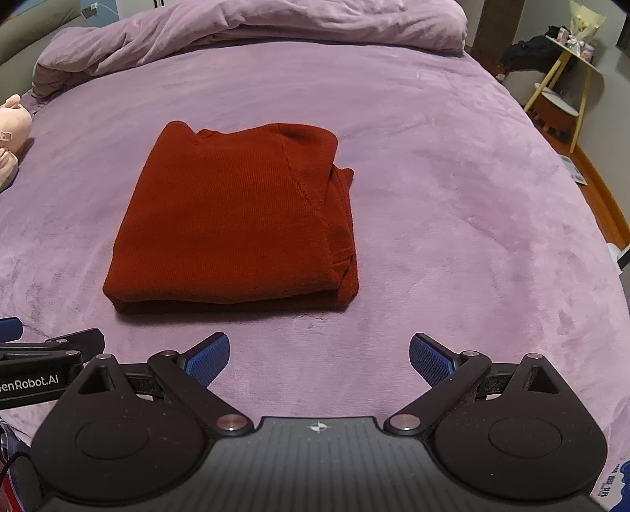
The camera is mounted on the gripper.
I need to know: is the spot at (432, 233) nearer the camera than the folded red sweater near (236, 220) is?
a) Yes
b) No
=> b) No
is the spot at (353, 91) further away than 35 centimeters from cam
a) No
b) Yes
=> b) Yes
